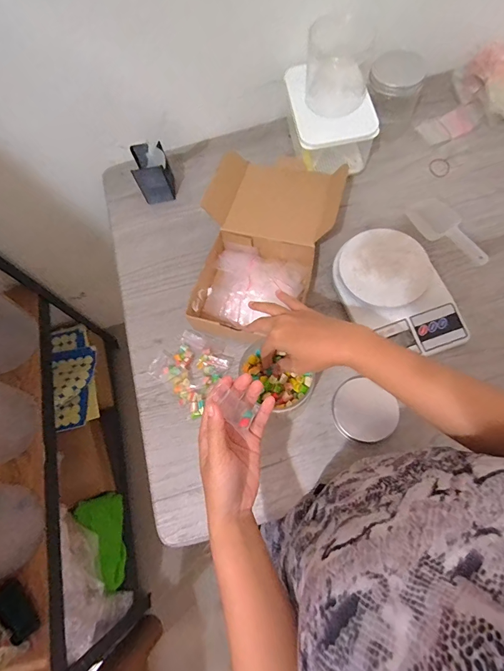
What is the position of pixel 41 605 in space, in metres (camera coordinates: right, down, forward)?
(-0.433, 0.556, 0.723)

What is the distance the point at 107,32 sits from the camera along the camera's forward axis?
0.589 meters

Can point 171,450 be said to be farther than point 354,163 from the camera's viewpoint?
No

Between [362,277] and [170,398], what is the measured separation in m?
0.351

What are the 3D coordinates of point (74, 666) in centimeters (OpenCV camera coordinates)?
(-44.7, 83.5, 88.5)

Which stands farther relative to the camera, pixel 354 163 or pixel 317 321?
pixel 354 163

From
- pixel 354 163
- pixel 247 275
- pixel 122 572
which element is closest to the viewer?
pixel 247 275

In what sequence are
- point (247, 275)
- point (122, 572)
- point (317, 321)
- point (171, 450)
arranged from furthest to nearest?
1. point (122, 572)
2. point (247, 275)
3. point (171, 450)
4. point (317, 321)

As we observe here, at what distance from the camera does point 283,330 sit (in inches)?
15.00

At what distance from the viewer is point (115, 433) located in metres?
1.315

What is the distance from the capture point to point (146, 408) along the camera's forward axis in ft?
1.764

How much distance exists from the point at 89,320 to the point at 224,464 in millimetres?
1057

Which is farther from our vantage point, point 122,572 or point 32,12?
point 122,572

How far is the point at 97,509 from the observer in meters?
1.029

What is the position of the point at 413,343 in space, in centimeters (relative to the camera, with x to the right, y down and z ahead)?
(24.3, 1.2, 52.8)

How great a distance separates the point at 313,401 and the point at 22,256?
86.1cm

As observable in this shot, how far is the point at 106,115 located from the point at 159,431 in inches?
23.83

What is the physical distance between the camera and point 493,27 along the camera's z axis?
24.55 inches

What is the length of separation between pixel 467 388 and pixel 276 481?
0.276 m

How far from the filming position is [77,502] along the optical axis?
3.305 feet

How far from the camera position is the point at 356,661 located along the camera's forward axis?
18.7 centimetres

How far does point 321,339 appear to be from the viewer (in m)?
0.356

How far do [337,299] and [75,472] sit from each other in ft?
3.077
